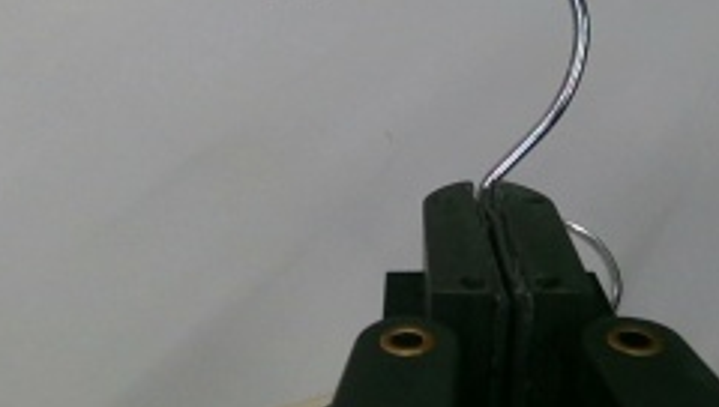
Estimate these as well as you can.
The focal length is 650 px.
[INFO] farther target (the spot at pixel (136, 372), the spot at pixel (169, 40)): the spot at pixel (169, 40)
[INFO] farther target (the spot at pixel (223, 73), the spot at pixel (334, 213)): the spot at pixel (223, 73)
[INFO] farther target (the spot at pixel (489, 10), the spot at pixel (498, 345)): the spot at pixel (489, 10)
